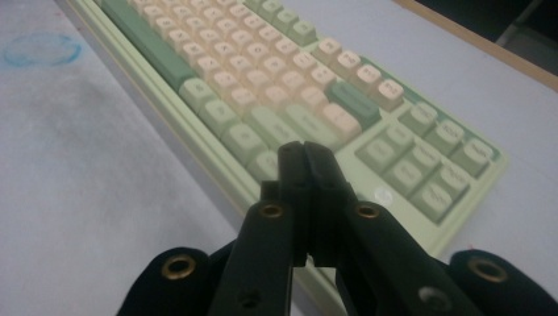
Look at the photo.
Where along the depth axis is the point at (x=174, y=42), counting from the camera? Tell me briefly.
It's 0.200 meters away.

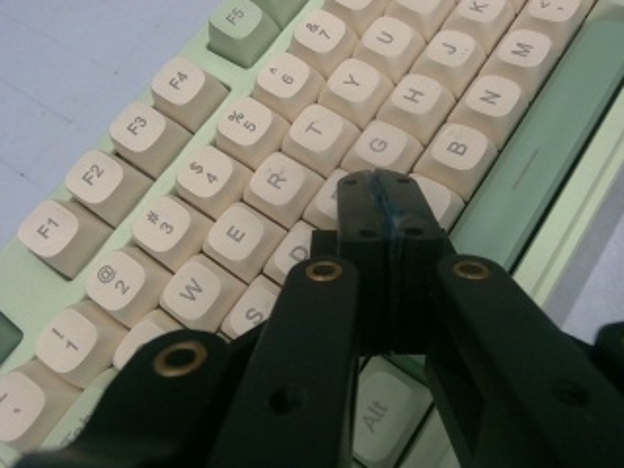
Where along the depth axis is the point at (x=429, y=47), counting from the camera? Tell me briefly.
It's 0.157 meters away.

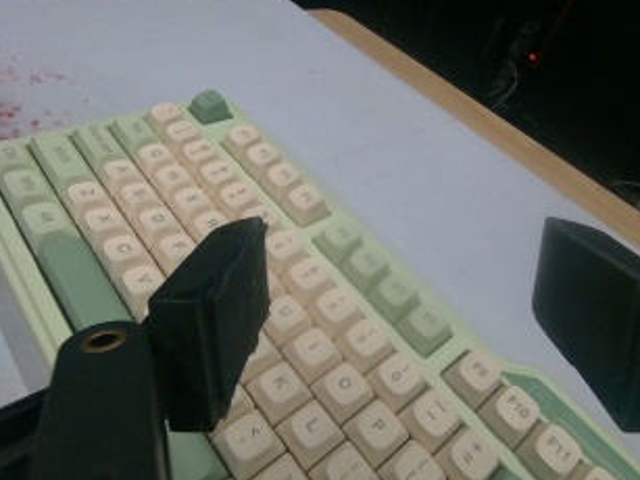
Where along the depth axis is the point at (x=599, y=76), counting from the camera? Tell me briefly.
It's 1.426 meters away.

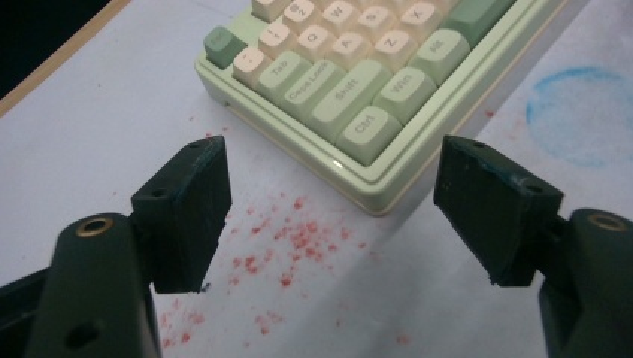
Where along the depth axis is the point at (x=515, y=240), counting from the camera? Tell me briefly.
It's 0.079 meters away.

